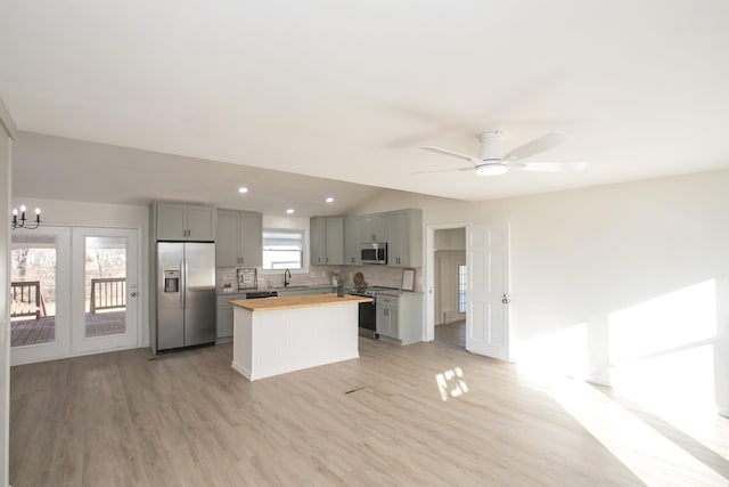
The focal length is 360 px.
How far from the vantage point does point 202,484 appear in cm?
248

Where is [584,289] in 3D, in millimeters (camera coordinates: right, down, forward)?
(2711, 560, 4473)

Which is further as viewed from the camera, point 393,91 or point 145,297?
point 145,297

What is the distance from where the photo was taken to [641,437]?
3.11 meters

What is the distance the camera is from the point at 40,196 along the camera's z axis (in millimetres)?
5164

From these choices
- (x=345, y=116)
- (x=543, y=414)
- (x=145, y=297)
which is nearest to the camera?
(x=345, y=116)

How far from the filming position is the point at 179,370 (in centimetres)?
482

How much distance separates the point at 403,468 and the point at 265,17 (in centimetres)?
286

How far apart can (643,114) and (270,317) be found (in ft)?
13.6

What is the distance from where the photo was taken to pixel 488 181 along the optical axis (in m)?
4.19

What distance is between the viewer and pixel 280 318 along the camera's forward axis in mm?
4734

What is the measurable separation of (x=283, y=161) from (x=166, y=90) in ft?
4.76

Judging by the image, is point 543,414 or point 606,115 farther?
point 543,414

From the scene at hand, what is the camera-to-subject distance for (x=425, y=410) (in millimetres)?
3609

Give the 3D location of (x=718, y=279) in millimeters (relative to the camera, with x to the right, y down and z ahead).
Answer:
(3484, 359, 3582)

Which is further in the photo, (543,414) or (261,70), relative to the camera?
(543,414)

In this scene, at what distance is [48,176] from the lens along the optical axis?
4.67 meters

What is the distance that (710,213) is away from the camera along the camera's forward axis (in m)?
3.62

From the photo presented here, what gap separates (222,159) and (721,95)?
343 centimetres

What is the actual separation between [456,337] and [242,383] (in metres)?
3.99

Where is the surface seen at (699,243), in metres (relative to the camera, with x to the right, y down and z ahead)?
(3.39, 0.00, 3.68)

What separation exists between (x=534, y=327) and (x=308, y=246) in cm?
477

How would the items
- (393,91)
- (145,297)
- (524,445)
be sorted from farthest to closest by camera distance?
(145,297), (524,445), (393,91)
